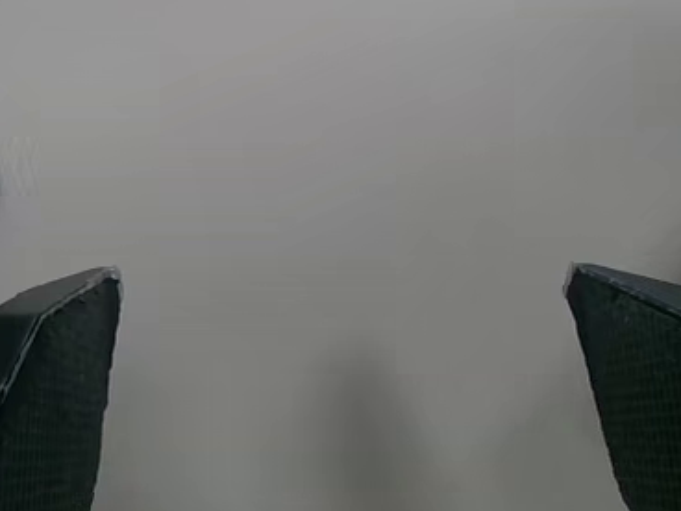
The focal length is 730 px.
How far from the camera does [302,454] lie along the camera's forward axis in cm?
14.3

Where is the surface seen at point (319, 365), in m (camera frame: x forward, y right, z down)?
(0.159, -0.005, 0.024)

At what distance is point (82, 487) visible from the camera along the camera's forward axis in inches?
3.19

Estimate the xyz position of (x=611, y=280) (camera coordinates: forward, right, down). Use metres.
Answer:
(0.093, 0.033, 0.003)

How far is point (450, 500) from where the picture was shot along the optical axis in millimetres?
132

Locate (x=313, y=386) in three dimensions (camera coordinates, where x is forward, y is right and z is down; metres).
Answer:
(0.155, -0.006, 0.027)

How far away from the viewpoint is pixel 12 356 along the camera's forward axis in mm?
66

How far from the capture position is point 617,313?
3.61 inches

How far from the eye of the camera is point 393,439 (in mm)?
146

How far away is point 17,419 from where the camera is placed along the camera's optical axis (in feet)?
0.212

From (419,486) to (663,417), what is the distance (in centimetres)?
6.4

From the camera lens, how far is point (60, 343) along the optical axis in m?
0.076

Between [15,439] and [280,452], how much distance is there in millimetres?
83

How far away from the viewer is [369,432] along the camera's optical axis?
0.147 m
